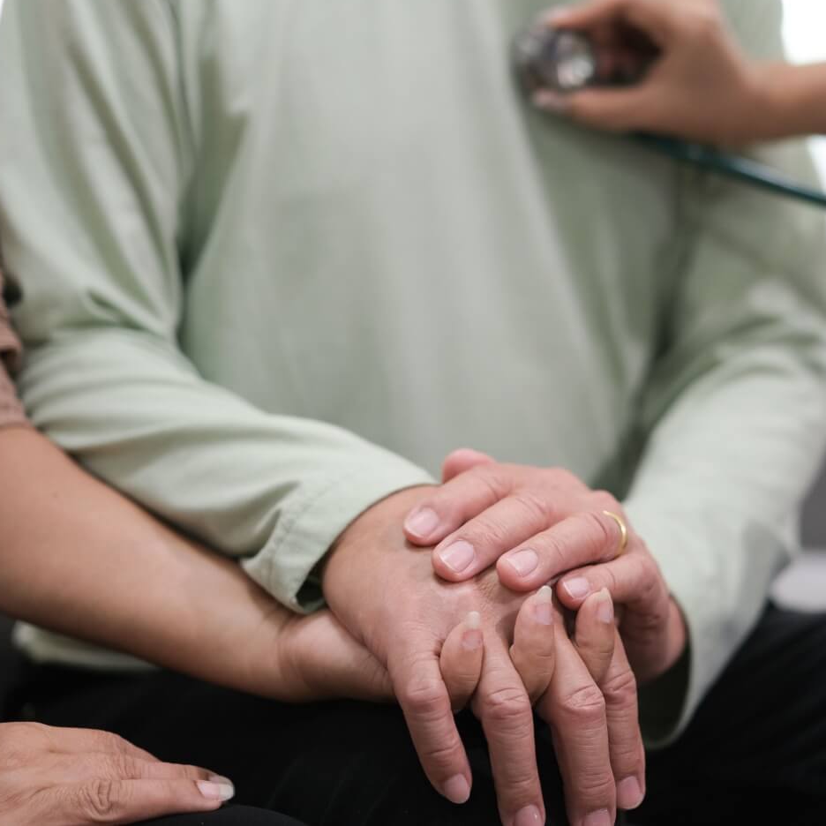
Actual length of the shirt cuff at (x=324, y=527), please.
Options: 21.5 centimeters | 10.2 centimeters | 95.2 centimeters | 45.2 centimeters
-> 10.2 centimeters
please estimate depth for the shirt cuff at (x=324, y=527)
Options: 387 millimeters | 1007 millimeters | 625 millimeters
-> 1007 millimeters
